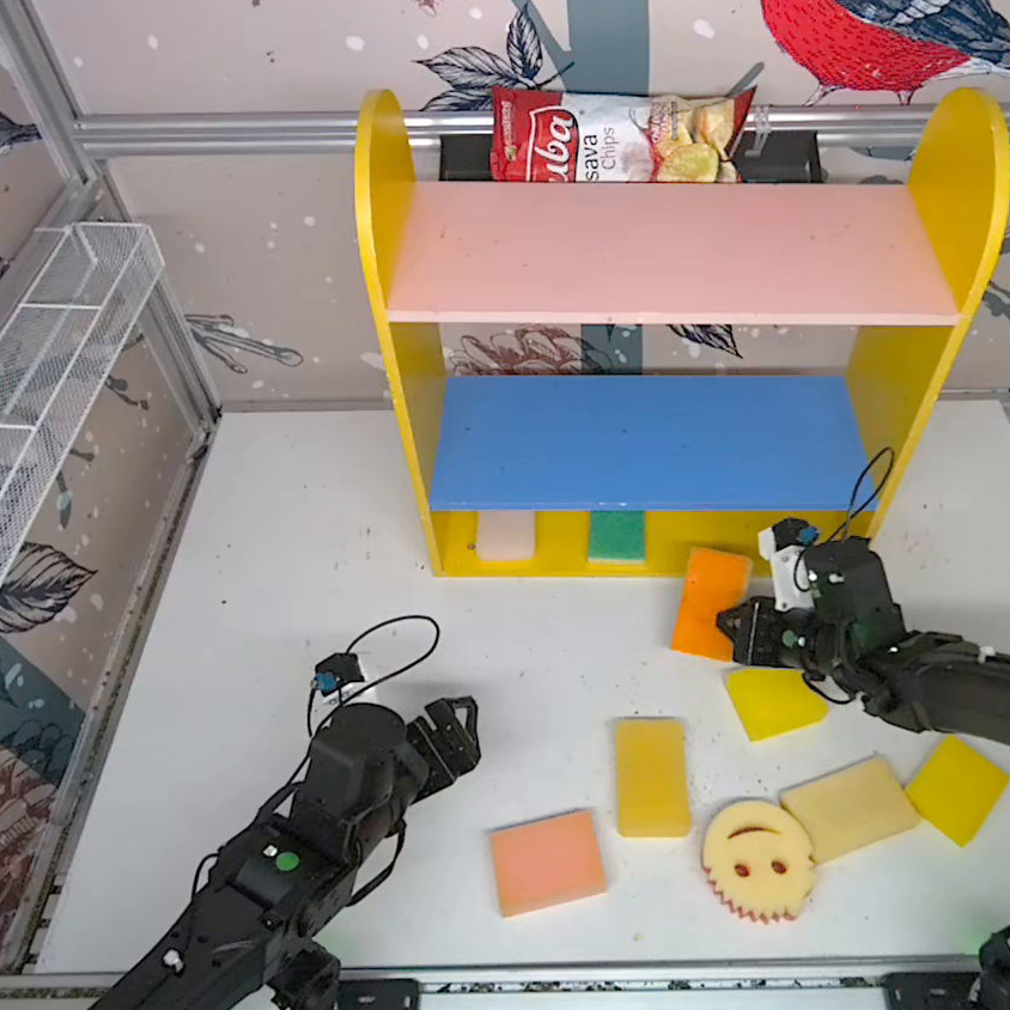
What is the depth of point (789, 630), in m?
0.823
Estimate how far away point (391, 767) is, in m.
0.654
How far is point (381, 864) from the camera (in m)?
0.700
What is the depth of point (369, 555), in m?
1.074
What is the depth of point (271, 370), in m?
1.227
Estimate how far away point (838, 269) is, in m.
0.787
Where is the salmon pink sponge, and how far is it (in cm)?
(552, 857), 83.5 cm
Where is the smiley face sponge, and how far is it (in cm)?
(758, 858), 81.4 cm
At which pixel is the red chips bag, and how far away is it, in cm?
(536, 132), 87.8 cm
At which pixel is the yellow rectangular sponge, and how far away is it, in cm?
(652, 756), 90.5 cm
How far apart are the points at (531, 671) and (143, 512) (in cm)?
57.8
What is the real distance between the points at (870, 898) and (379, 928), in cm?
46.2
